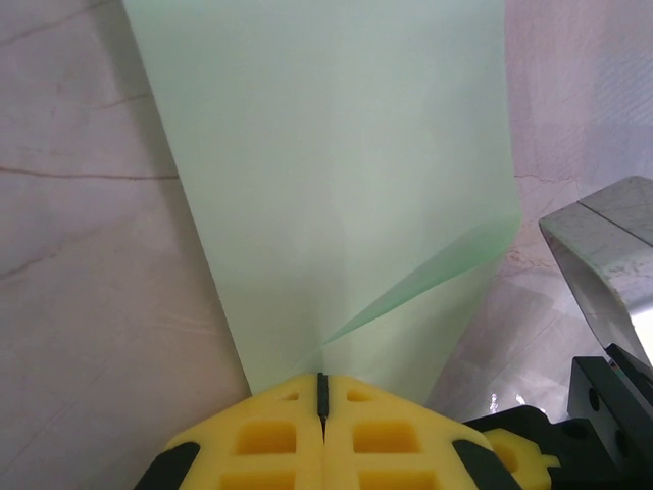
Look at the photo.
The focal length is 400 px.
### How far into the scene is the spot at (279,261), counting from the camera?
0.078 m, roughly.

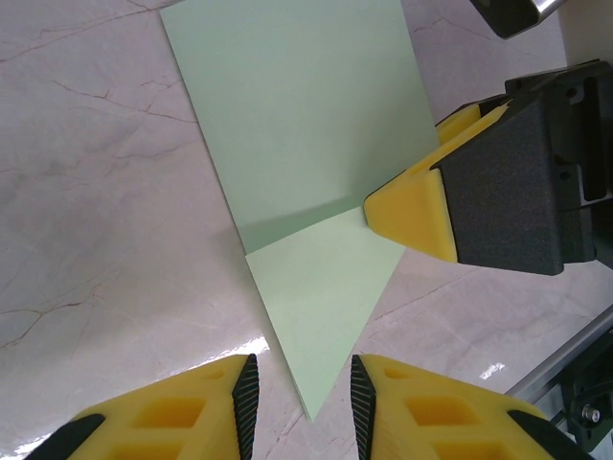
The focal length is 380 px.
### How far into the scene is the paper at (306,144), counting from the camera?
0.179 m, roughly.

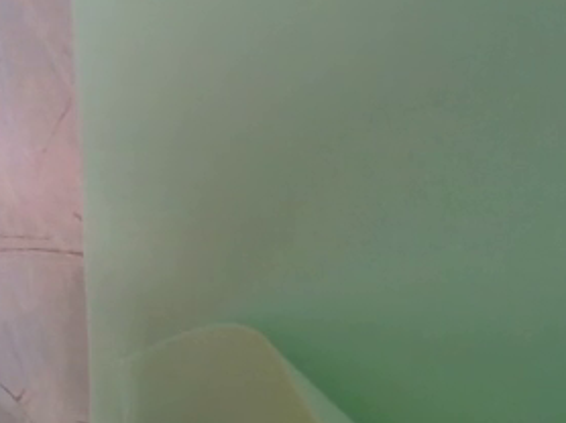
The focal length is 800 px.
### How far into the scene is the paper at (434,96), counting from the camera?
0.057 m, roughly.

